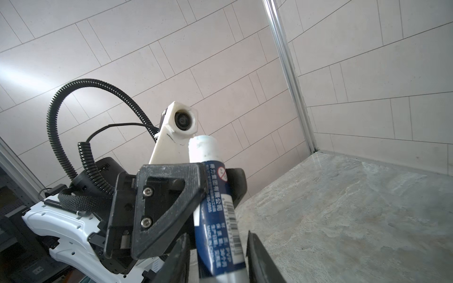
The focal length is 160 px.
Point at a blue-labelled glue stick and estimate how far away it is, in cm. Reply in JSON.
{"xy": [217, 241], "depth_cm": 8.2}
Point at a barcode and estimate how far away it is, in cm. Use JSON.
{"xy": [227, 201], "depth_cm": 9.3}
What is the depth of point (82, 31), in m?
0.525
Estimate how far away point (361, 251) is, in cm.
34.9
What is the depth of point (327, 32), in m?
0.509
